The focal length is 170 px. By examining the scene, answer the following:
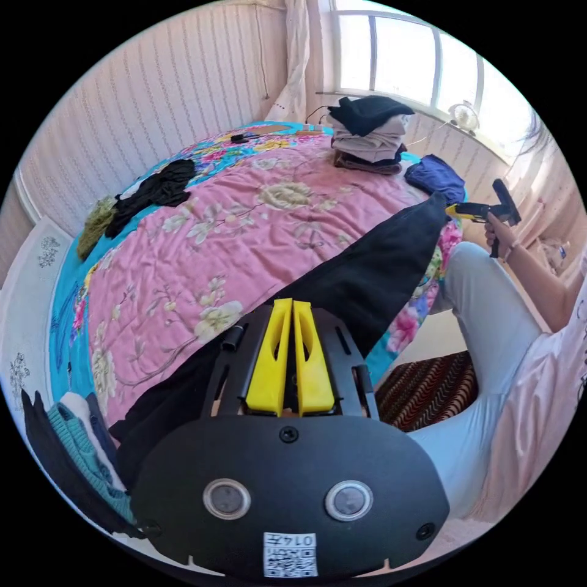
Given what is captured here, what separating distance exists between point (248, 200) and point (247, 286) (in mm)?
340

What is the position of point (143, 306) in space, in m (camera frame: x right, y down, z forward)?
(-0.391, 0.015, 0.338)

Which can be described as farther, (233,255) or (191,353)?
(233,255)

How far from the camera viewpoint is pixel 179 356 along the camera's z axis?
11.11 inches

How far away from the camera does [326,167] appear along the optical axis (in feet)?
1.902

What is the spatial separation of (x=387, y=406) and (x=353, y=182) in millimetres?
861

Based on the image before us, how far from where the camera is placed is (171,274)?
37.6 cm

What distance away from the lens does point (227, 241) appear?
41.9 cm

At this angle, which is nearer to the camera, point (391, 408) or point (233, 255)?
point (233, 255)

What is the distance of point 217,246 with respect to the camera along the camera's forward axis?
0.412 metres

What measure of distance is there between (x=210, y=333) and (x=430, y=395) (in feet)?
2.039

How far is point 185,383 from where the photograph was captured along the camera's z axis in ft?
0.810

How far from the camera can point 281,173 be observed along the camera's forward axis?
21.99 inches

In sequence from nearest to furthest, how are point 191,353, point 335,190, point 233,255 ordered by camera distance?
1. point 191,353
2. point 233,255
3. point 335,190

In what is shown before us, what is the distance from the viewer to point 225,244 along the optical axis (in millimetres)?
412

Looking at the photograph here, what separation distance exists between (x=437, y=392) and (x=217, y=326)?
0.611 meters

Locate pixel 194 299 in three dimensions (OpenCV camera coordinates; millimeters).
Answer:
(-224, -2, 338)

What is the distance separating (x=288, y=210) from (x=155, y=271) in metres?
0.426

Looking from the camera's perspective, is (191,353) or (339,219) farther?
(339,219)

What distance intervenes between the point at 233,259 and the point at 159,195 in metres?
0.667

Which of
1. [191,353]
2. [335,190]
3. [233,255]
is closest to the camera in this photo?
[191,353]

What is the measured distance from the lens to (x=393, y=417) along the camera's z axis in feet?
1.498

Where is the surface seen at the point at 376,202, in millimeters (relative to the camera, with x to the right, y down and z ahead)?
(254, -312, 462)
